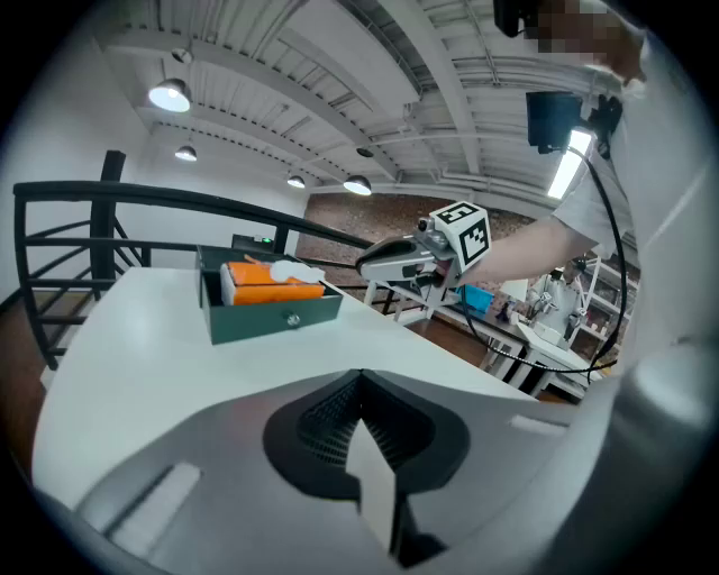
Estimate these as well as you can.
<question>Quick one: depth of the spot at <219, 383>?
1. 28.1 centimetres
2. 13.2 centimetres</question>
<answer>2. 13.2 centimetres</answer>
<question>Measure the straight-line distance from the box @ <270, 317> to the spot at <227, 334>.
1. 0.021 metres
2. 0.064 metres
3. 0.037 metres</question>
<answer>2. 0.064 metres</answer>
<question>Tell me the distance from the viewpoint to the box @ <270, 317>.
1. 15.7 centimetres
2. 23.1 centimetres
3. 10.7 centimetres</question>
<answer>2. 23.1 centimetres</answer>
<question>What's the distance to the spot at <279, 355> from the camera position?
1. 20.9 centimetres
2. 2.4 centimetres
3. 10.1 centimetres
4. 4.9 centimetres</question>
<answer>1. 20.9 centimetres</answer>
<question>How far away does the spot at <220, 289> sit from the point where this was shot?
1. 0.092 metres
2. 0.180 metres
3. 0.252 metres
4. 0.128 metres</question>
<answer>3. 0.252 metres</answer>
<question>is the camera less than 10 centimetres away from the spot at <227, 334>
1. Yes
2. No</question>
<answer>2. No</answer>
